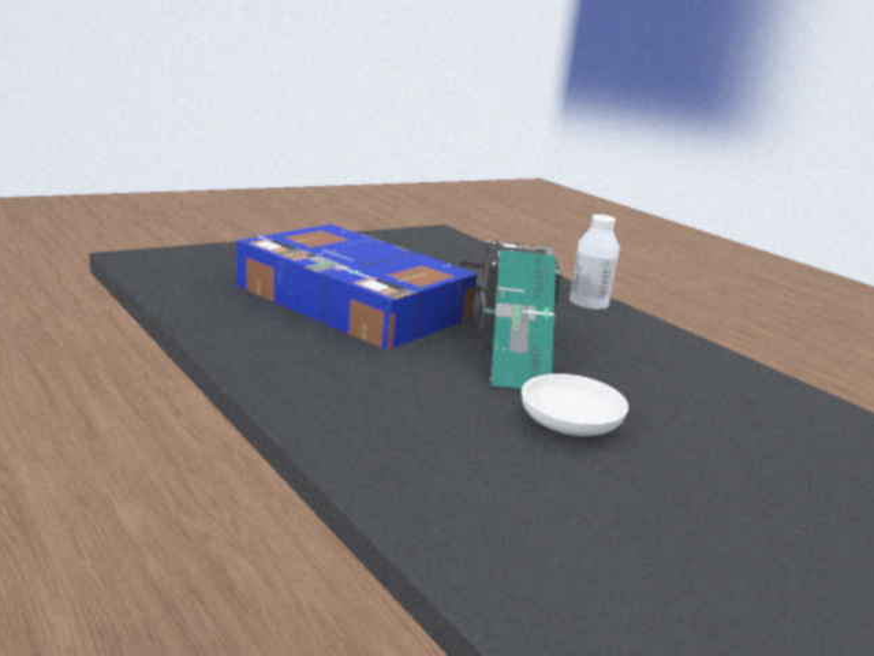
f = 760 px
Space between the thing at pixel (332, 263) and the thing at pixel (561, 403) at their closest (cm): 17.5 cm
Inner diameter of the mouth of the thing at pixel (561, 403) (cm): 9.5 cm
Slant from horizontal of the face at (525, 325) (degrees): 46°
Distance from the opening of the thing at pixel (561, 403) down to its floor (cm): 2.1 cm
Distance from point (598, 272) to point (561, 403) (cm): 32.5 cm
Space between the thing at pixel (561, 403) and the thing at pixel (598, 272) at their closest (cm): 29.5 cm
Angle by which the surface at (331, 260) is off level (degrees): 0°
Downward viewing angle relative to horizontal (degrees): 22°
